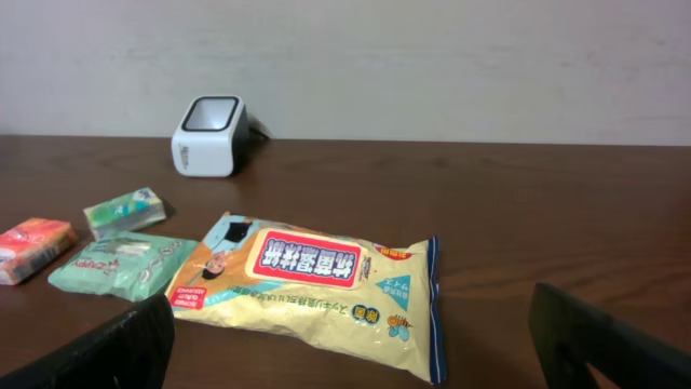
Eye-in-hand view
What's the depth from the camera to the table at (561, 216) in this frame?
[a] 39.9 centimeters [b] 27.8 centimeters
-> a
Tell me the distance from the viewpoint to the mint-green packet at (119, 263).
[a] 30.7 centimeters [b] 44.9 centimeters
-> a
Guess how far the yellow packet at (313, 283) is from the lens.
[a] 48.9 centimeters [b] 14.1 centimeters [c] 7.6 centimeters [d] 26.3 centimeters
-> d
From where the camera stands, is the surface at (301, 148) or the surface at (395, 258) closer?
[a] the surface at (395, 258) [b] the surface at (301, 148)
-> a
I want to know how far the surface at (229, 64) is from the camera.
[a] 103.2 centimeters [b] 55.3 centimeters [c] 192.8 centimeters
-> b
